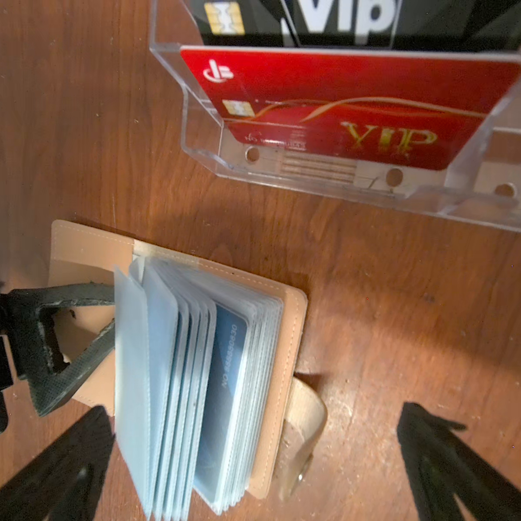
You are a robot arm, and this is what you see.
Measured against the claw, the beige card holder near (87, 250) lies left.
To reach the blue credit card near (229, 333), the hand has to go left.
For the fingertips to be even with the beige card holder, the arm must advance 9.8 cm.
The red card near (385, 107) is positioned to the gripper's right.
From where the picture was taken, the red card near (385, 107) is about 8.2 cm away.
In the wrist camera image, the vertical offset of the beige card holder from the gripper's pointing line is 1.1 cm up.
